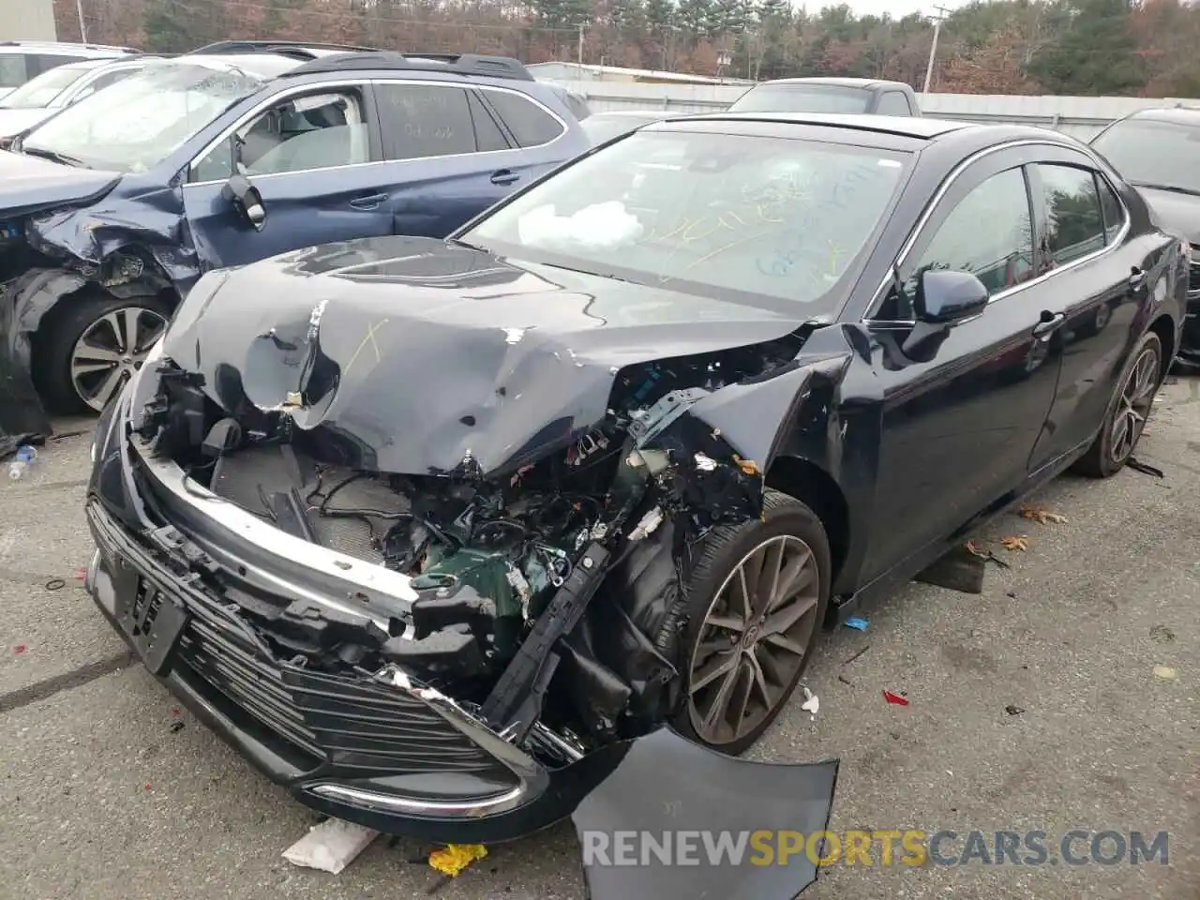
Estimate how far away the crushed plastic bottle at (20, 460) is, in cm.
437.1
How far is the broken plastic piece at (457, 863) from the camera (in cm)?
226.2
